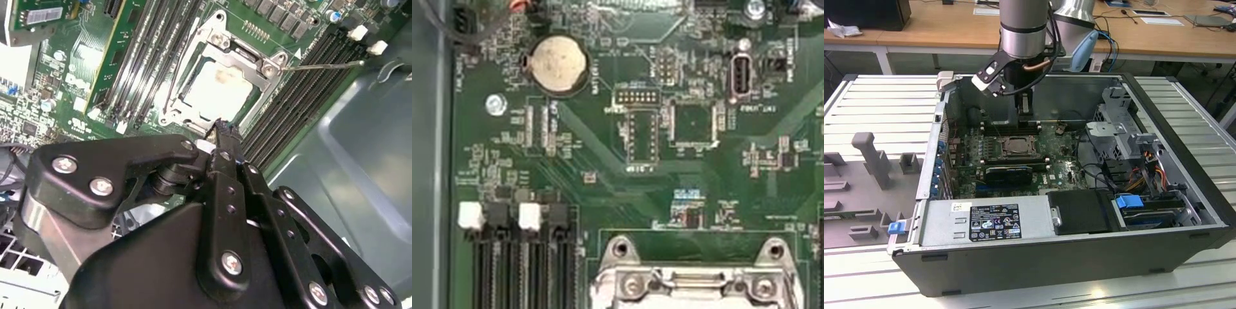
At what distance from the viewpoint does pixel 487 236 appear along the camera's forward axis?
22.6 cm

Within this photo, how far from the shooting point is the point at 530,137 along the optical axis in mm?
235

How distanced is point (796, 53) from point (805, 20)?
0.013 m

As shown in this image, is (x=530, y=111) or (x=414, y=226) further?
(x=530, y=111)

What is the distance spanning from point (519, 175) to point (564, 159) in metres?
0.017

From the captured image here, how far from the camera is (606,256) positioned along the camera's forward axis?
228 millimetres

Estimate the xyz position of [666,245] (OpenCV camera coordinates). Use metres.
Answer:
(0.018, 0.033, 0.227)

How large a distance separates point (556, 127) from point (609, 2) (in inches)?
1.95

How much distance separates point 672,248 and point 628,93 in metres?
0.058

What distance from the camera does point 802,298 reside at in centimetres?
21.9

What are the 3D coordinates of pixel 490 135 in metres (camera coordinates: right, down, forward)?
(-0.046, -0.007, 0.237)

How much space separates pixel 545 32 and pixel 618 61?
0.029 metres

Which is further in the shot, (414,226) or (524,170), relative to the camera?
(524,170)

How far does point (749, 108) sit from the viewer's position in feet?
0.746

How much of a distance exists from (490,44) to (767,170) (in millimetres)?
111

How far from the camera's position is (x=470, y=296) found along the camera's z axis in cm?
23.4

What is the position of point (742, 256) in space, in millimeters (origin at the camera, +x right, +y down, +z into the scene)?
(44, 37, 224)

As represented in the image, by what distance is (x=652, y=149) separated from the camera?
0.230 m

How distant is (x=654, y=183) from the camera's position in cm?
22.9

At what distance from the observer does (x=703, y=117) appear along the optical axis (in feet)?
0.751
